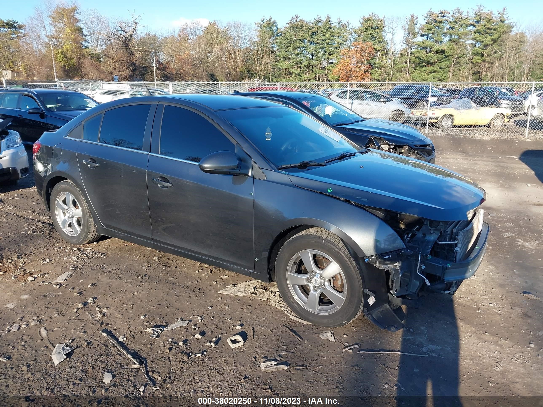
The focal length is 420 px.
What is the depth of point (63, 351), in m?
3.08
